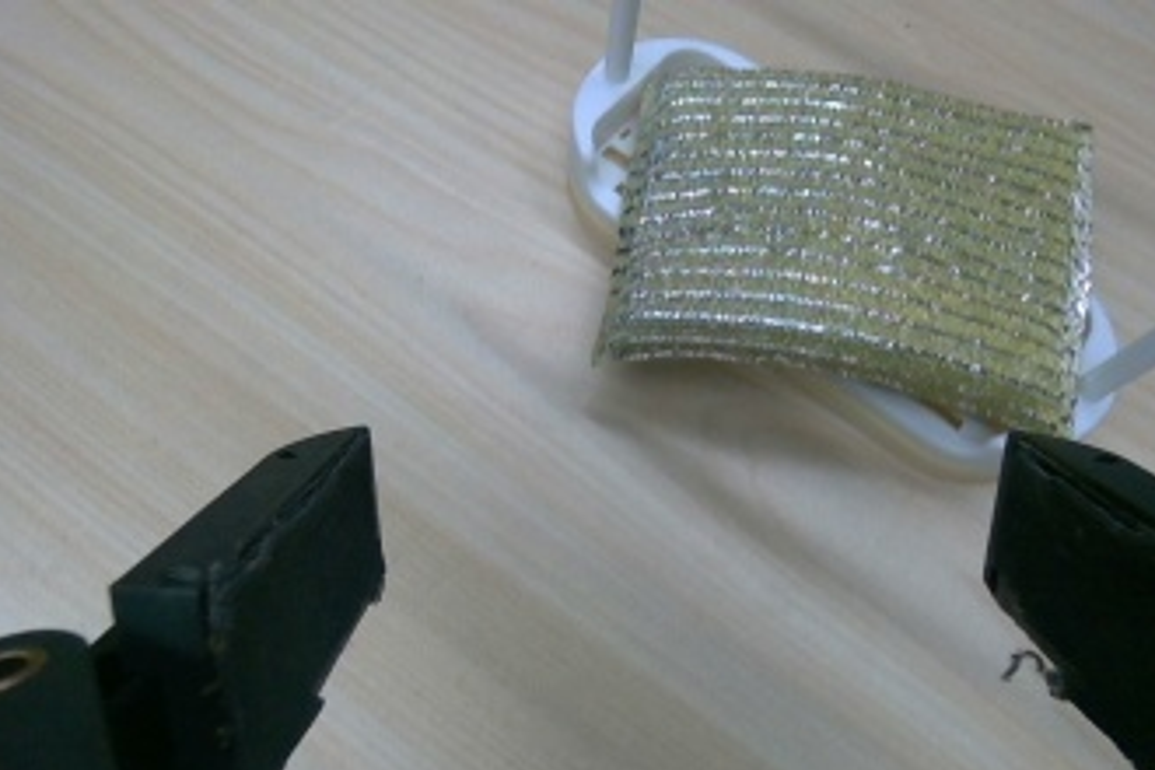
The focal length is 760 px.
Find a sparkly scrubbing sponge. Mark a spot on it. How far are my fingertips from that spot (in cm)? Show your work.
Where the fingertips would meet: at (678, 463), depth: about 11.2 cm
Sparkly scrubbing sponge: at (852, 222), depth: about 18.7 cm
Ahead = object depth - fingertip depth = 18.7 - 11.2 = 7.5 cm
Right of the fingertips: about 4.9 cm
Down from the fingertips: about -5.5 cm
Distance = sqrt(ahead^2 + right^2 + down^2) = sqrt(7.5^2 + 4.9^2 + (-5.5)^2) = 10.5 cm
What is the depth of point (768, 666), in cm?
18.9
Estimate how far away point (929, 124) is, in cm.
19.9
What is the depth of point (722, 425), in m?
0.211
